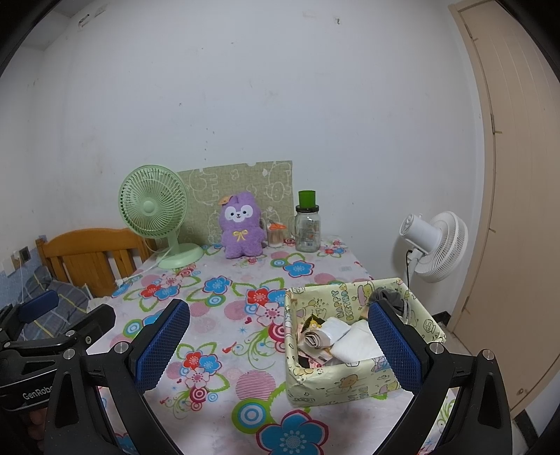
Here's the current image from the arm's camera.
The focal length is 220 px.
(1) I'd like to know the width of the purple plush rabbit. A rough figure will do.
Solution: 122 mm.
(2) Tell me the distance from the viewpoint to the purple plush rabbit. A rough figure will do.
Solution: 667 mm.
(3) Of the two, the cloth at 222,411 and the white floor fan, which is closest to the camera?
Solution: The cloth.
